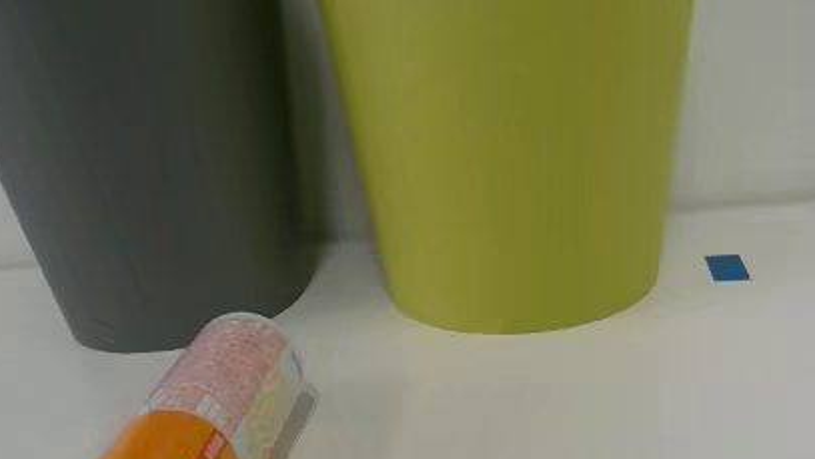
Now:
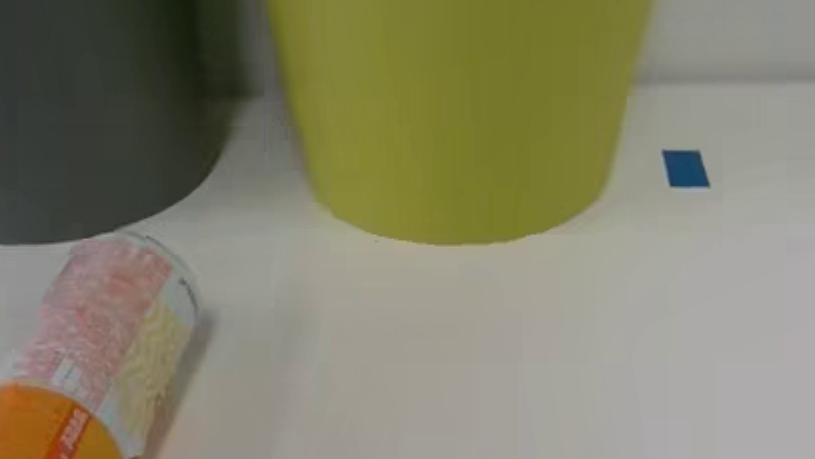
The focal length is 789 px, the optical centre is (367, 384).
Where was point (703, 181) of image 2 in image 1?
[744, 275]
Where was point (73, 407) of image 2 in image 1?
[213, 432]
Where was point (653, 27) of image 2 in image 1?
[683, 165]
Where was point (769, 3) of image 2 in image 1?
[784, 140]
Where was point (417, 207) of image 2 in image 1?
[488, 302]
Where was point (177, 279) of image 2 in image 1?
[289, 352]
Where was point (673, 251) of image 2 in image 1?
[719, 331]
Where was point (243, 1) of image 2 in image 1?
[330, 160]
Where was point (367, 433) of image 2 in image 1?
out of view
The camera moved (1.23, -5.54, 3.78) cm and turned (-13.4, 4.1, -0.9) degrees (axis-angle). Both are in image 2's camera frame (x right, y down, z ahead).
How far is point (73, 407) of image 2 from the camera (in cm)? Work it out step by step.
In image 1: (213, 432)
Lens distortion: small
Corrected for the turn = (213, 432) rotated by (13.4, -4.1, 0.9) degrees = (151, 242)
Parallax in y = 242 − 407 = -165 px
Pixels from centre = 242 − 384 = -142 px
Depth = (focal length × move down − pixels from centre × move ahead) ÷ parallax = (789 × (-5.54) − (-142) × 3.78) ÷ (-165) = (-4371.06 − (-536.76)) ÷ (-165) = -3834.3 ÷ (-165) = 23.2 cm
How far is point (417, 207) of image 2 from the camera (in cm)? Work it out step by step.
In image 1: (488, 302)
Lens distortion: small
Corrected for the turn = (488, 302) rotated by (13.4, -4.1, 0.9) degrees = (438, 110)
Parallax in y = 110 − 207 = -97 px
Pixels from centre = 110 − 384 = -274 px
Depth = (focal length × move down − pixels from centre × move ahead) ÷ parallax = (789 × (-5.54) − (-274) × 3.78) ÷ (-97) = (-4371.06 − (-1035.72)) ÷ (-97) = -3335.34 ÷ (-97) = 34.4 cm
